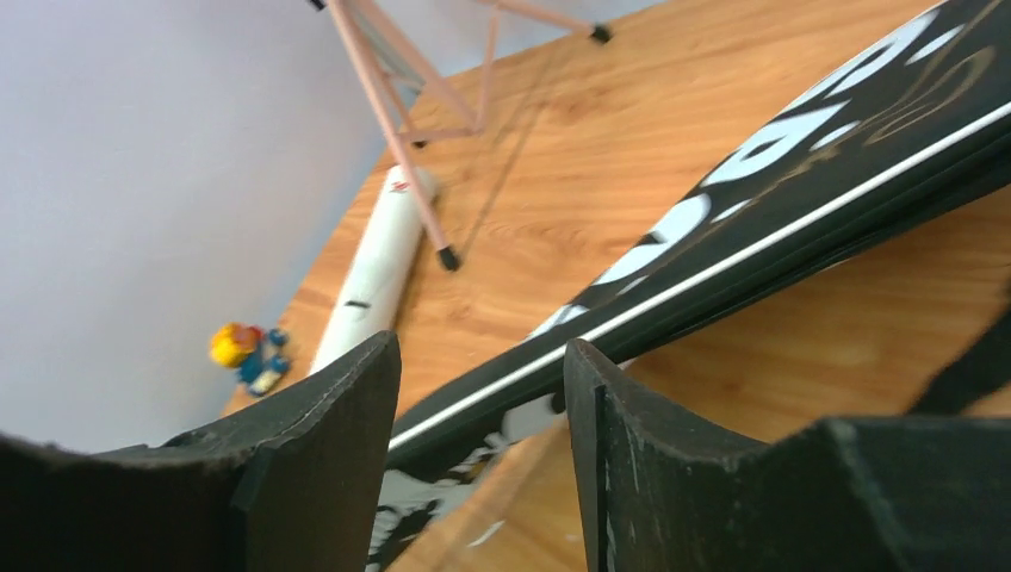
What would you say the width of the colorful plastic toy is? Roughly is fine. about 10 centimeters
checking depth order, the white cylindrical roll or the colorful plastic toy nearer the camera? the white cylindrical roll
